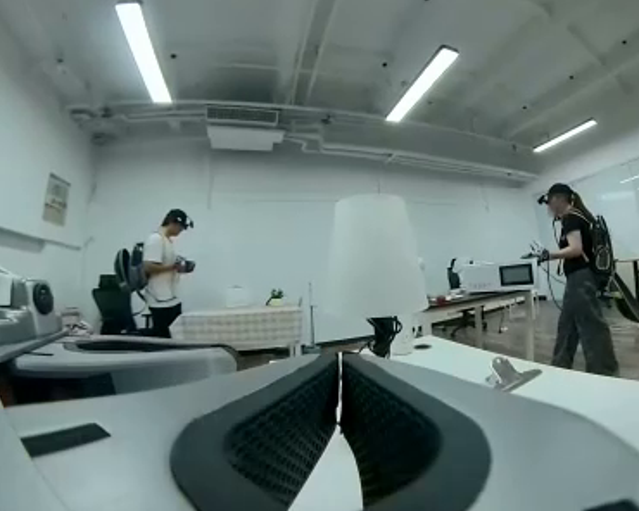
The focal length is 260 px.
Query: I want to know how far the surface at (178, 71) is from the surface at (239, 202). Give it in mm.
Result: 1767 millimetres.
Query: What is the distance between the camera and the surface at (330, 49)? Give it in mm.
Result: 2374 millimetres.
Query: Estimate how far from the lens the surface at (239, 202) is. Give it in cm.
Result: 334.0 centimetres.
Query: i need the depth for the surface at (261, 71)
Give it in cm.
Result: 253.7 centimetres.
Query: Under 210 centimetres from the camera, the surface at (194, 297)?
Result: No.
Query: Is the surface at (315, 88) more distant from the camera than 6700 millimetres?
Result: No.
